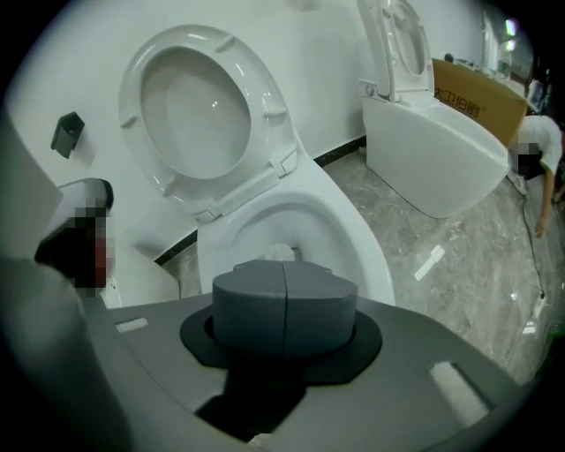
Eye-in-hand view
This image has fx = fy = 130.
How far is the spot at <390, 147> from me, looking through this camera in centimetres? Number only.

47.1

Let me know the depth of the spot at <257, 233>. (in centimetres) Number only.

43.1

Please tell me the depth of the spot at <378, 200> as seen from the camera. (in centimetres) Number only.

60.5

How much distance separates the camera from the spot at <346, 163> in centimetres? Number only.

80.5

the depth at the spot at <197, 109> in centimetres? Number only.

22.1

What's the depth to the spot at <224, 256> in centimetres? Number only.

31.6

